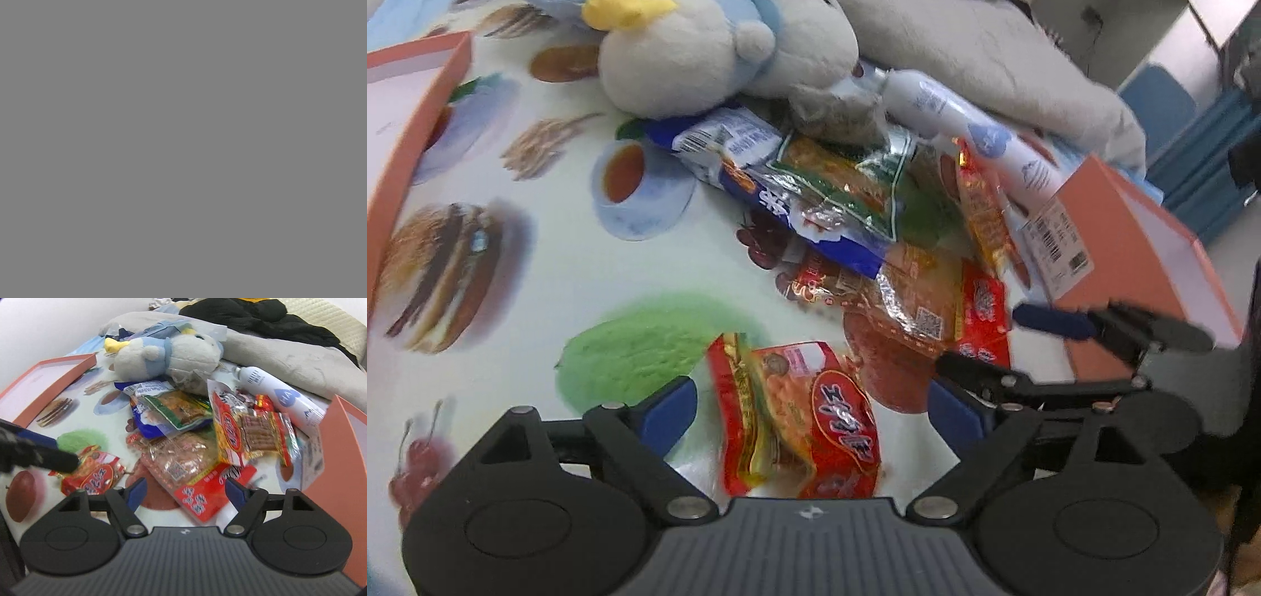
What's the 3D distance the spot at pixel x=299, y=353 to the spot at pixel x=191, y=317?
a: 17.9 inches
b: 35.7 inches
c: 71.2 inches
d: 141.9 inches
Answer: a
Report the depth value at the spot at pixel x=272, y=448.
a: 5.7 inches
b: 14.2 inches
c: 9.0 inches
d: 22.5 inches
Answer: c
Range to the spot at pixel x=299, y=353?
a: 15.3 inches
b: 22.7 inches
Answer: a
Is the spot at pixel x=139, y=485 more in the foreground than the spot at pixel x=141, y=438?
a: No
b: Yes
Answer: b
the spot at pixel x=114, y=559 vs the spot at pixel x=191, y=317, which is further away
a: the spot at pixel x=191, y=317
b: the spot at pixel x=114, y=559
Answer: a
